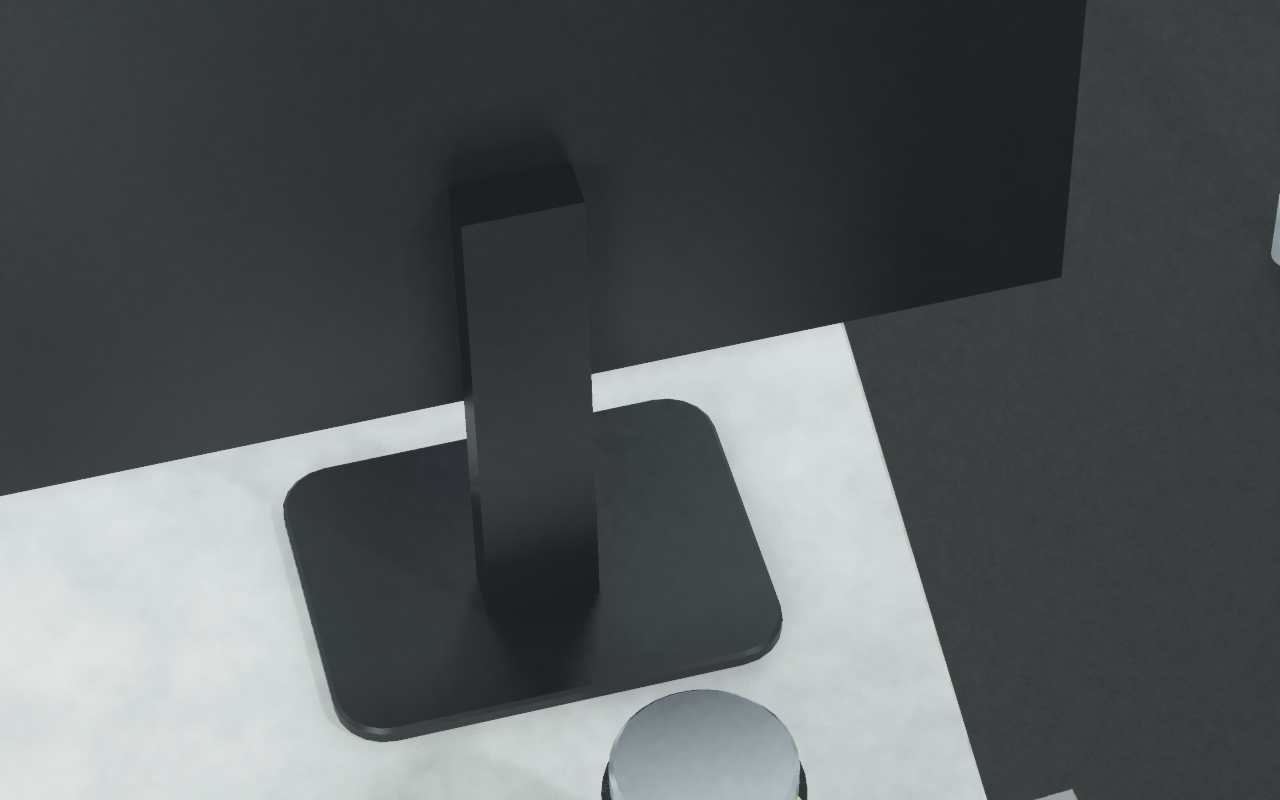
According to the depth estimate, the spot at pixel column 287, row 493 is 199 cm from the camera.
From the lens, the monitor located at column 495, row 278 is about 176 cm away.
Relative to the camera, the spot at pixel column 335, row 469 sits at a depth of 200 cm.
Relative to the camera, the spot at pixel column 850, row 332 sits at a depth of 294 cm.
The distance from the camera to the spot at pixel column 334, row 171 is 172 cm.
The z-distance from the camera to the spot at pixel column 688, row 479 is 199 cm.
